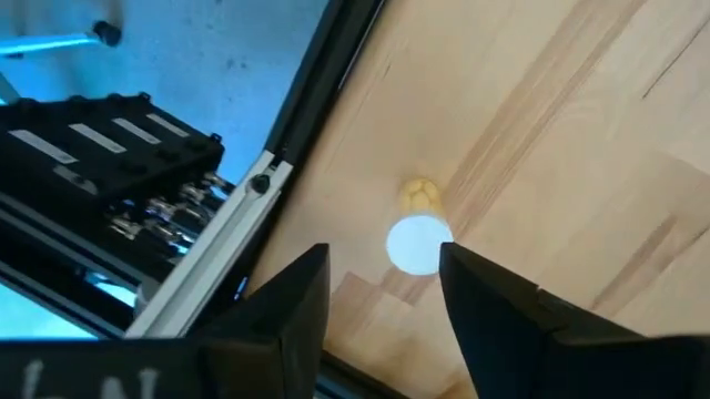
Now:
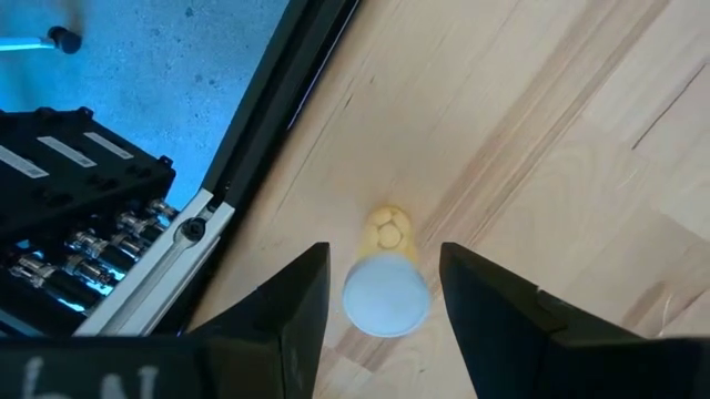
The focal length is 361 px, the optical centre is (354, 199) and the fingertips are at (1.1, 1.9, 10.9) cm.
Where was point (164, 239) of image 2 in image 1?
[237, 193]
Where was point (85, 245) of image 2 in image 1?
[159, 210]
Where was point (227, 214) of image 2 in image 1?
[287, 171]
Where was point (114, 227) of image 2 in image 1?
[178, 196]
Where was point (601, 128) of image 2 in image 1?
[615, 79]
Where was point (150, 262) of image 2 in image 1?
[225, 214]
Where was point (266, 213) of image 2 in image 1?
[317, 173]
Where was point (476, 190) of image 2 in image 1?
[497, 146]
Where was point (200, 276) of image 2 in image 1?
[264, 227]
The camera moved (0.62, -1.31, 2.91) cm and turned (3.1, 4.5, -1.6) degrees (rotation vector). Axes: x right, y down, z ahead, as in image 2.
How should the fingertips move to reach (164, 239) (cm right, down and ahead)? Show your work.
Match in image 1: (237, 193)
Lens distortion: small
Corrected for the turn = (237, 193) rotated by (-3.1, -4.5, 1.6) degrees = (205, 209)
Parallax in x = 205 − 164 = 41 px
Pixels from centre = 205 − 354 = -149 px
Depth = (focal length × move right − pixels from centre × move ahead) ÷ parallax = (361 × 0.62 − (-149) × 2.91) ÷ 41 = (223.82 − (-433.59)) ÷ 41 = 657.41 ÷ 41 = 16.0 cm
Right of the camera = (x − centre x) × depth ÷ focal length = (164 − 354) × 16.0 ÷ 361 = -8.4 cm
Down from the camera = (y − centre y) × depth ÷ focal length = (239 − 199) × 16.0 ÷ 361 = 1.8 cm
Offset = (right, down, depth) − fingertips = (-8.4, 1.8, 16.0) − (1.1, 1.9, 10.9) = (-9.5, -0.1, 5.1) cm
Between the fingers? no
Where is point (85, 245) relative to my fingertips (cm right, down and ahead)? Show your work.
Match in image 1: (159, 210)
Lens distortion: small
Corrected for the turn = (159, 210) rotated by (-3.1, -4.5, 1.6) degrees = (120, 224)
Parallax in x = 120 − 85 = 35 px
Pixels from centre = 120 − 354 = -234 px
Depth = (focal length × move right − pixels from centre × move ahead) ÷ parallax = (361 × 0.62 − (-234) × 2.91) ÷ 35 = (223.82 − (-680.94)) ÷ 35 = 904.76 ÷ 35 = 25.9 cm
Right of the camera ≈ -19.6 cm
Down from the camera ≈ 3.3 cm
Offset = (right, down, depth) − fingertips = (-19.6, 3.3, 25.9) − (1.1, 1.9, 10.9) = (-20.7, 1.4, 15.0) cm
Between the fingers? no
